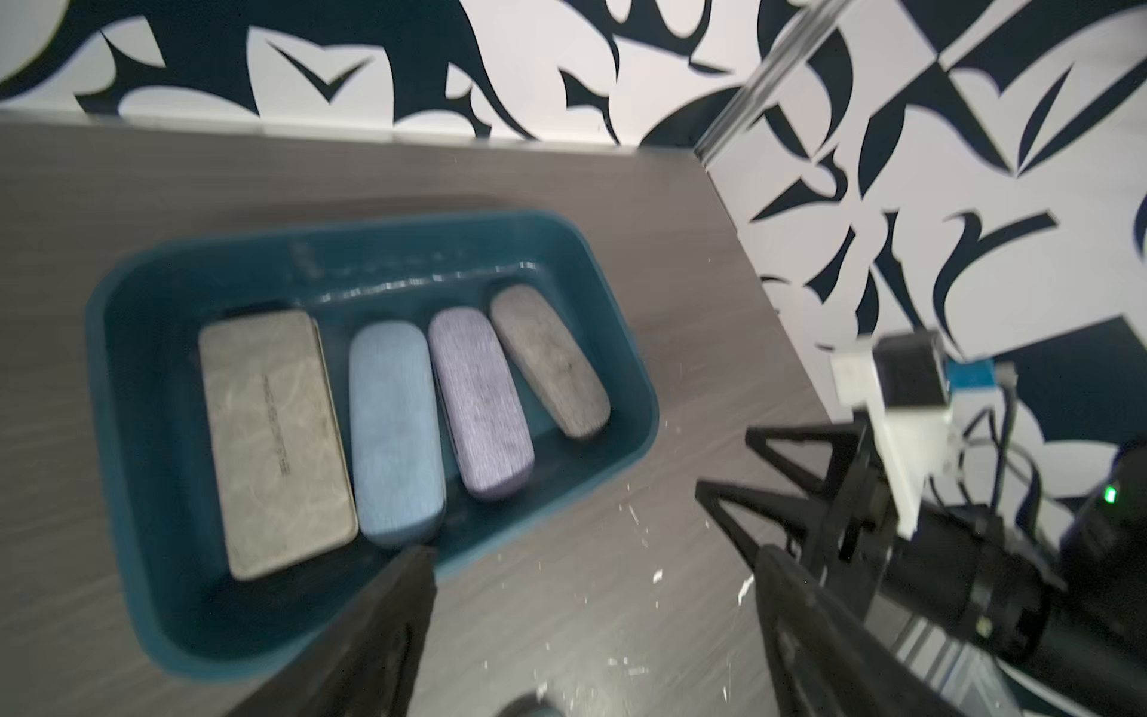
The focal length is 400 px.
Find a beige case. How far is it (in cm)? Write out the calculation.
Location: (276, 446)
Opposite edges: (250, 316), (297, 562)
Apparent span = √((297 − 250)² + (562 − 316)²) = 250 px
Physical span ≈ 15.6 cm
Distance from the camera = focal length × physical span / apparent span = 400 × 15.6 / 250 = 25.0 cm
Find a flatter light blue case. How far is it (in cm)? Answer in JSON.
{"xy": [396, 446], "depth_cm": 28.5}
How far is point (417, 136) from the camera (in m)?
0.477
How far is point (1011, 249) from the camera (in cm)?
46.5
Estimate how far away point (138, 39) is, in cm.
31.8
